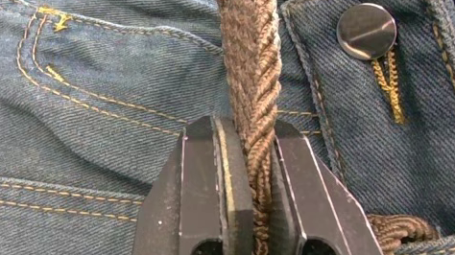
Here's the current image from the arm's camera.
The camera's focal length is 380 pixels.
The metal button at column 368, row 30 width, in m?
Close to 0.015 m.
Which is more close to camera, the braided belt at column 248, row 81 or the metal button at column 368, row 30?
That would be the braided belt.
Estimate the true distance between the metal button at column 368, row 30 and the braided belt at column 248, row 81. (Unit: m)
About 0.046 m, straight-line.
